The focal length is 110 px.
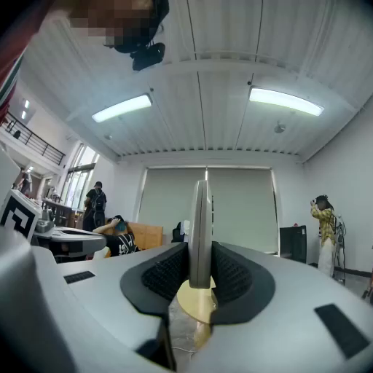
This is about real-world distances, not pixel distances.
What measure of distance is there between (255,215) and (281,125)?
213.2 cm

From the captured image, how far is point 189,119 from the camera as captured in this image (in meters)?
2.14

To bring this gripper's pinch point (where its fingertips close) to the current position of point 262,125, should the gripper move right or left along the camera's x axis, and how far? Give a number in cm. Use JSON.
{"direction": "right", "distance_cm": 160.9}

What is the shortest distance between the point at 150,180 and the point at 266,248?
3.83m

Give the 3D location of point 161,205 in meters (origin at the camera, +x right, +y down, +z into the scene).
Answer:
(-0.720, 0.548, 3.099)

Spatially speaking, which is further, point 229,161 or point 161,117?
point 229,161

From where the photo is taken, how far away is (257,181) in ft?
8.82

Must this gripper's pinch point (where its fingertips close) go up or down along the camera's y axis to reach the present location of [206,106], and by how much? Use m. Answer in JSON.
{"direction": "up", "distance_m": 1.553}

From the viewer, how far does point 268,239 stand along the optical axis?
84.82 inches

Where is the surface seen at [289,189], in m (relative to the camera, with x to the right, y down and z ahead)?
(2.742, 0.081, 2.218)

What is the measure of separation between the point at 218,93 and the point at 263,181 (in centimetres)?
247.8

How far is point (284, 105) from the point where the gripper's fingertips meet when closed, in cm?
205.7

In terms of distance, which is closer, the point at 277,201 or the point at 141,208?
the point at 277,201

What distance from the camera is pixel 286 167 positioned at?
240.9 cm

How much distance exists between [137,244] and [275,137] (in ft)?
14.24

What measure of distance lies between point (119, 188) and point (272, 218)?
464.7cm

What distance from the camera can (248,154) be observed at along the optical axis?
2.76 m

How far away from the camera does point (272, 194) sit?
246.9 cm

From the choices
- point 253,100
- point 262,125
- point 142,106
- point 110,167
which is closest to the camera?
point 253,100

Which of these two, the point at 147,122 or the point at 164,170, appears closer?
the point at 147,122

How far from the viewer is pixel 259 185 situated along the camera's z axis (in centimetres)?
263.7

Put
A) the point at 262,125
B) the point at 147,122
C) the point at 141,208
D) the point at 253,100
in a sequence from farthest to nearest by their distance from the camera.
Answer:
1. the point at 141,208
2. the point at 147,122
3. the point at 262,125
4. the point at 253,100

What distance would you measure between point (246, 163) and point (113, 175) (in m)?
4.46

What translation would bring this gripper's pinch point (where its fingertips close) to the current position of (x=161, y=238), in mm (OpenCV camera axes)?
(-638, 1218, 2440)

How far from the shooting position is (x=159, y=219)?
2.97 meters

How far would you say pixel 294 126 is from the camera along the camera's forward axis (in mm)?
1602

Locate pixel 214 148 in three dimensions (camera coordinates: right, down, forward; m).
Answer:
(0.782, -1.071, 2.960)
